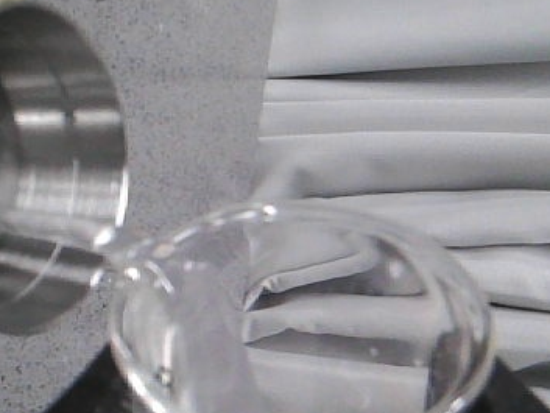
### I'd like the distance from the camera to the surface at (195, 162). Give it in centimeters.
53.6 centimeters

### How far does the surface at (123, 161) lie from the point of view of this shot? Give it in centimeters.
12.7 centimeters

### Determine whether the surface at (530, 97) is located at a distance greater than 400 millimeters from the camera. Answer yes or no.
Yes

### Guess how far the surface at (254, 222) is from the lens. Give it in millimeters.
114 millimeters

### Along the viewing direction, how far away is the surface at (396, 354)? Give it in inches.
5.0 inches

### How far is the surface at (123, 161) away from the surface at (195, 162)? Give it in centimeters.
41.1 centimeters

